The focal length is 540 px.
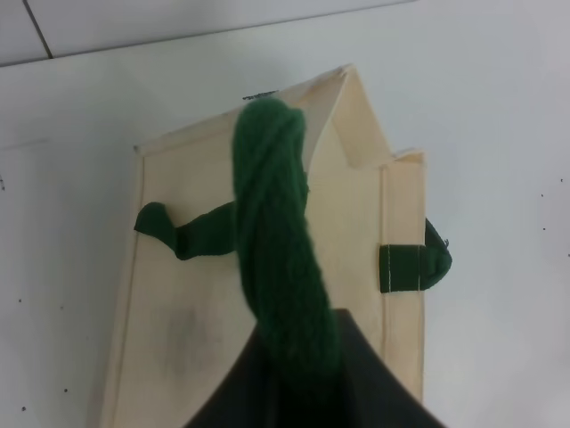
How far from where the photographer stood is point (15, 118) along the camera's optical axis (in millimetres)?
485

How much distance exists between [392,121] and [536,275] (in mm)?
208

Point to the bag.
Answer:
[177, 303]

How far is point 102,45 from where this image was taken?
0.51 meters

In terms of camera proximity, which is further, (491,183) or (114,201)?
(491,183)

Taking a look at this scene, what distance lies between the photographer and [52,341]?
453 mm

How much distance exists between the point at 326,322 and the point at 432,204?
46.2 centimetres

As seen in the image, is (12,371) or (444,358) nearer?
(12,371)

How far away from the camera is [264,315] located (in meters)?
0.09

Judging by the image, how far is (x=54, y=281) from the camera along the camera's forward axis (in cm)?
46.3

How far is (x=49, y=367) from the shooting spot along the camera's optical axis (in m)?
0.45

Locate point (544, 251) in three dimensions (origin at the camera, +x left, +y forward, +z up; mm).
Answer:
(-255, 545, -34)

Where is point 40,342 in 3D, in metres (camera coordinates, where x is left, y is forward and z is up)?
(0.206, 0.451, -0.104)

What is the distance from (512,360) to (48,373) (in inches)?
16.30

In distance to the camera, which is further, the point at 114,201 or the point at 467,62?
the point at 467,62

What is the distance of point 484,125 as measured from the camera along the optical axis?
0.56 m

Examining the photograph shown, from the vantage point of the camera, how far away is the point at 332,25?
558mm

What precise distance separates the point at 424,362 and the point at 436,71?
0.966 feet

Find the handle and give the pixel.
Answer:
[212, 234]
